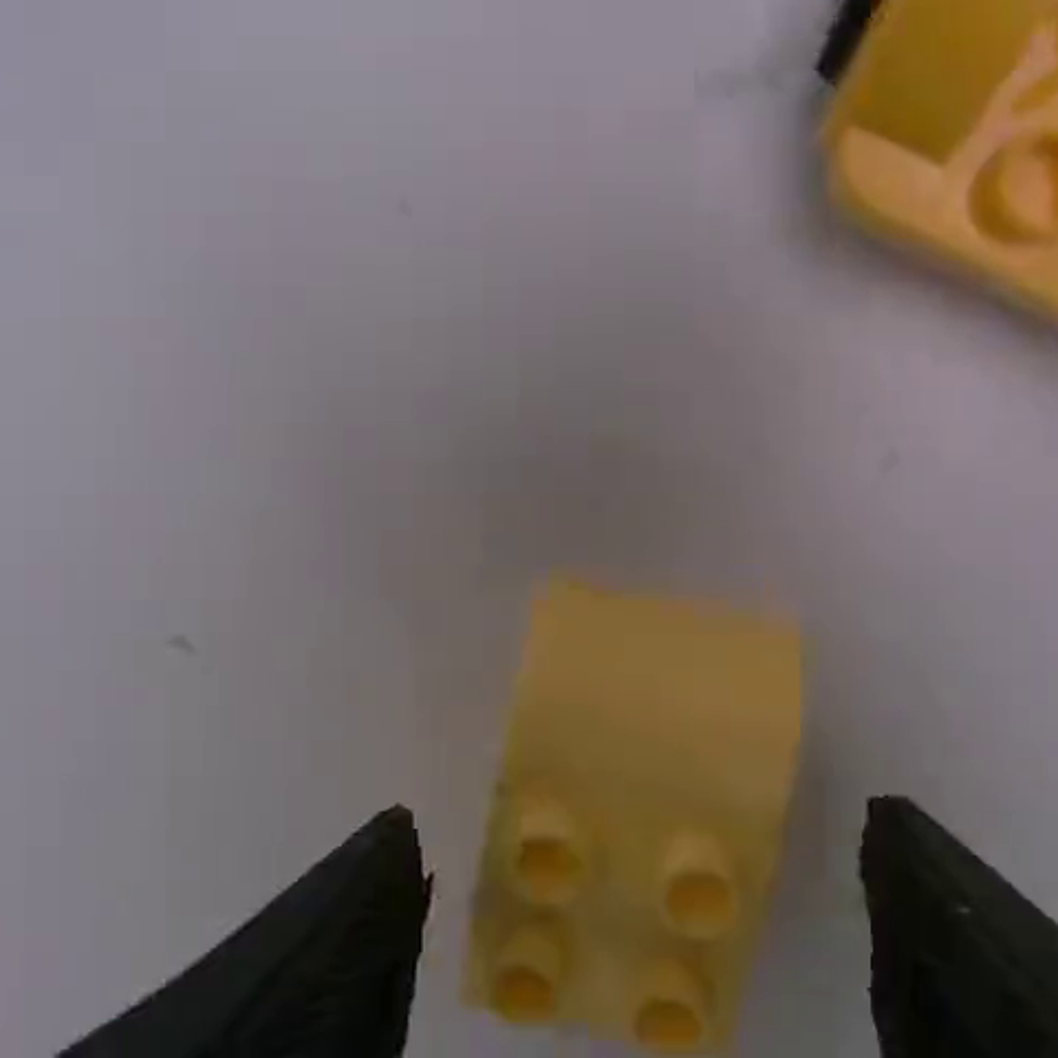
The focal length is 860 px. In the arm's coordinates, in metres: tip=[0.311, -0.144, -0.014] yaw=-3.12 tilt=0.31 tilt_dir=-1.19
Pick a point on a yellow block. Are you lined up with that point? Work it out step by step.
Yellow block: at (644, 739)
Where the gripper would land: (647, 849)
Offset right in the image ≈ 0.000 m
Offset up in the image ≈ 0.014 m
Image right, in the arm's axes = (cos(yaw), sin(yaw)) = (cos(-3.12), sin(-3.12)) = (-1.000, -0.022)
Image up, in the arm's axes = (-sin(yaw), cos(yaw)) = (0.022, -1.000)
Move = offset right * image right + offset up * image up = 0.000 * (-1.000, -0.022) + 0.014 * (0.022, -1.000) = (0.000, -0.014) m
New position = tip + move = (0.311, -0.144) + (0.000, -0.014) = (0.311, -0.158) m
Distance to move = sqrt(0.000^2 + (-0.014)^2) = 0.014 m
Lined up (within 0.02 m)? 0.014 < 0.02, so yes
